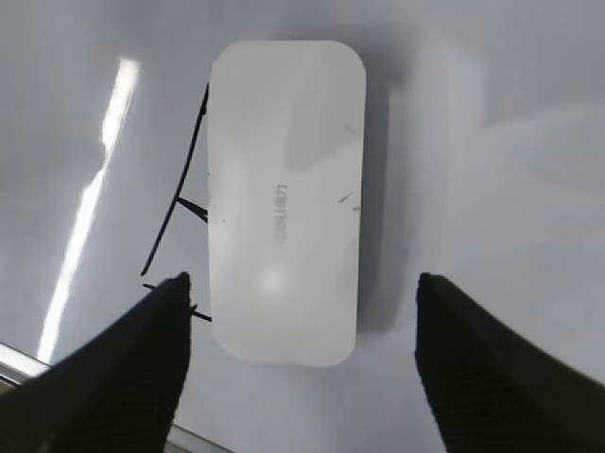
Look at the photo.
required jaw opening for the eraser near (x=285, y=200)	6.0 cm
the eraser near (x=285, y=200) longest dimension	12.8 cm
